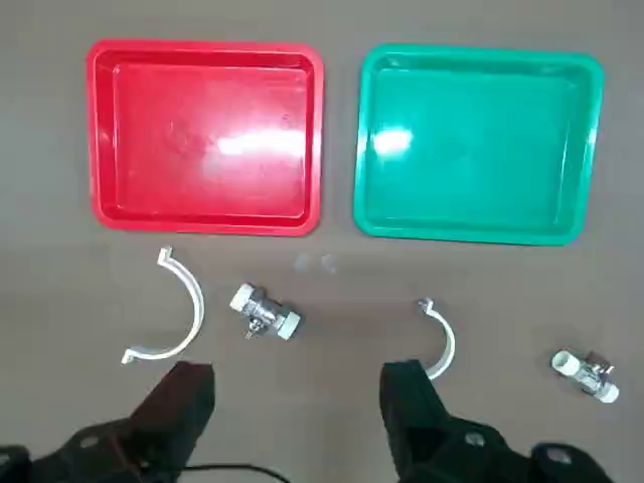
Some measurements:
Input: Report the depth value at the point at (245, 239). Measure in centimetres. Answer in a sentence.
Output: The point at (245, 239) is at a depth of 59.4 cm.
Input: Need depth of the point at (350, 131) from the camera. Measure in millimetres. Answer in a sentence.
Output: The range from the camera to the point at (350, 131) is 571 mm.
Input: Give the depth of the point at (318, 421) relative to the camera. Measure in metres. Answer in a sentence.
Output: The point at (318, 421) has a depth from the camera of 0.633 m.
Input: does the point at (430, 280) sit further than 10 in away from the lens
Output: yes
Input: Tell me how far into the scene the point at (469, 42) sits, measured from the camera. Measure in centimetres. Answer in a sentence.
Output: The camera is separated from the point at (469, 42) by 55.1 cm.
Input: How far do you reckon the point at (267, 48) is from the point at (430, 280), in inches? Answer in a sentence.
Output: The distance from the point at (267, 48) to the point at (430, 280) is 16.2 in.
